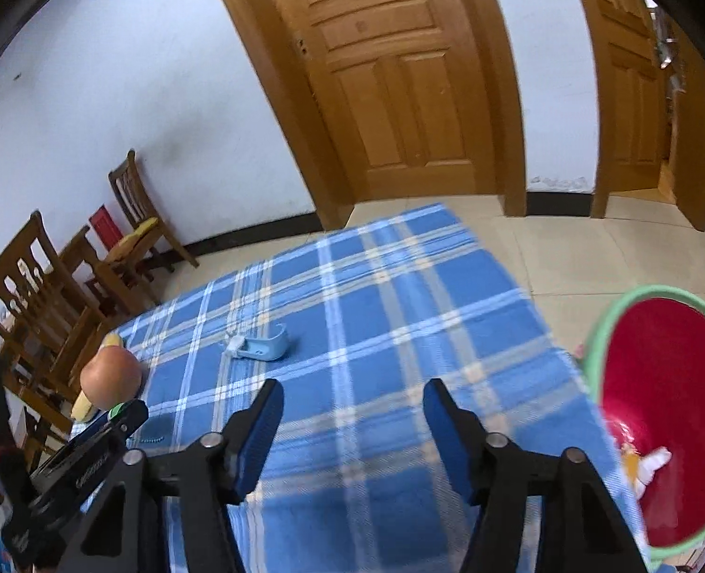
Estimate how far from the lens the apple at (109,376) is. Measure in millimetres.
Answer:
198 millimetres
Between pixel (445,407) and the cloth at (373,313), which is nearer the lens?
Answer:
pixel (445,407)
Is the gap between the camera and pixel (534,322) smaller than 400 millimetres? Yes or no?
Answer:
yes
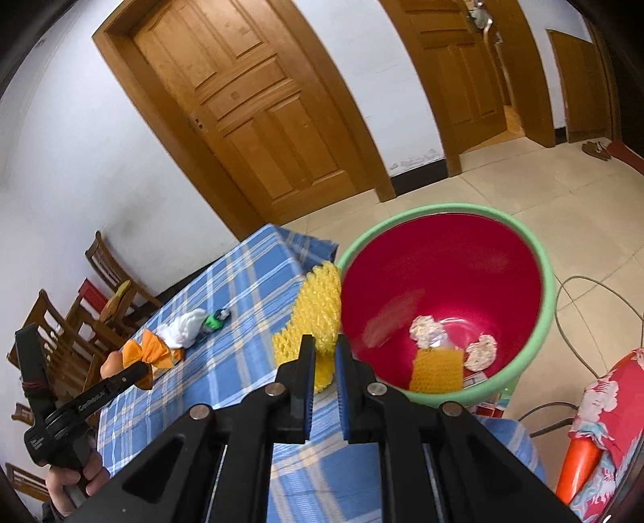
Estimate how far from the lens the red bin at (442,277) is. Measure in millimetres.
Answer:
359 millimetres
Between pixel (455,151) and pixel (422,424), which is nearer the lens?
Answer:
pixel (422,424)
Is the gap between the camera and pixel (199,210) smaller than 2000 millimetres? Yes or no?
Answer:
yes
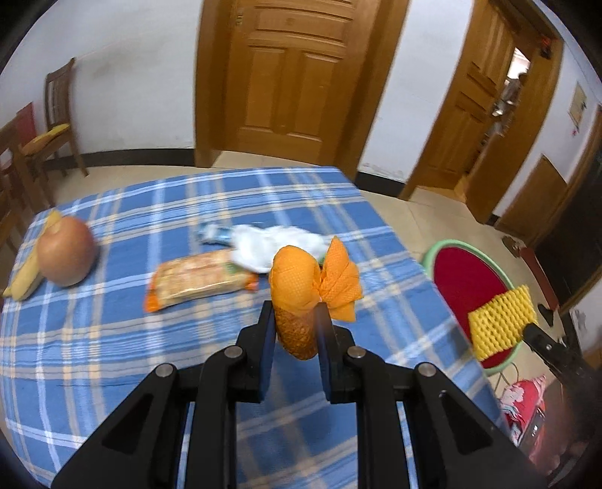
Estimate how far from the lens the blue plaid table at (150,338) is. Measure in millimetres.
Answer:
151 millimetres
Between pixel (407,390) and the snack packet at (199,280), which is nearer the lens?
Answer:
pixel (407,390)
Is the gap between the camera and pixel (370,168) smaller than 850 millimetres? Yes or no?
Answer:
no
